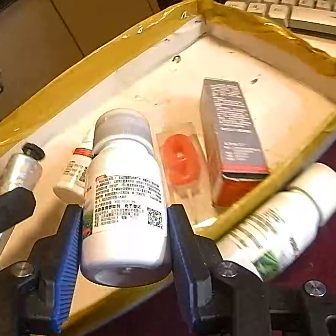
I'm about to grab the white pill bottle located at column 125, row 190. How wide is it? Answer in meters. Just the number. 0.031
